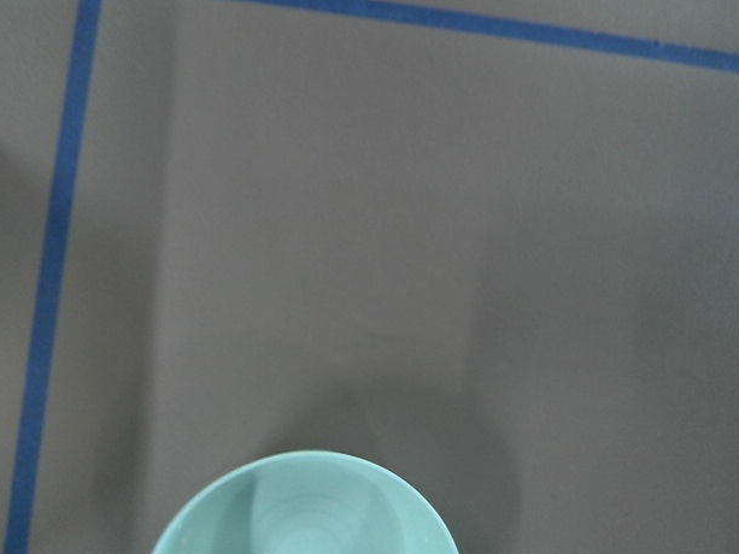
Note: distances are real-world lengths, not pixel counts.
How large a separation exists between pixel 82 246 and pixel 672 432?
11.09 inches

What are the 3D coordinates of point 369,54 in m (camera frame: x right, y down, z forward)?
(0.000, -0.102, 0.257)

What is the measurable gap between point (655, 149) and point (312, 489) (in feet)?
0.74

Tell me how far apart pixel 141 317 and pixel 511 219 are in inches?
6.75

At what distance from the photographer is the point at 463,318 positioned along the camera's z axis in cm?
25.7

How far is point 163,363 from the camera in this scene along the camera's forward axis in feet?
0.80

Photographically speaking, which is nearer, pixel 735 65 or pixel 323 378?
pixel 323 378

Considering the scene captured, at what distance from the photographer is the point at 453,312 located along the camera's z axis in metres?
0.26

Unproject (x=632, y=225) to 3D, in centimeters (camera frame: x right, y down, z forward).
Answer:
(12.4, -2.4, 26.6)

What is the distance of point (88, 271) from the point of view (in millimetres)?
242

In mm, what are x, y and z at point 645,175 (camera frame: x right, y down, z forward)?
(131, -49, 268)

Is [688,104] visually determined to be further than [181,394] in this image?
Yes

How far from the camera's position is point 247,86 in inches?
9.91

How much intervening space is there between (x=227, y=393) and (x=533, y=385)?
13.9cm

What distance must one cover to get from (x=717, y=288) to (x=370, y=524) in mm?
198

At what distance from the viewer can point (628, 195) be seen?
26.6 centimetres

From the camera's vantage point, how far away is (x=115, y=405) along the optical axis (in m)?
0.24

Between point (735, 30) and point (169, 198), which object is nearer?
point (169, 198)

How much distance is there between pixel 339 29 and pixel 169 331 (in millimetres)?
156

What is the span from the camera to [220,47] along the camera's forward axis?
25.1 centimetres

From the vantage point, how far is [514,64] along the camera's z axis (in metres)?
0.26
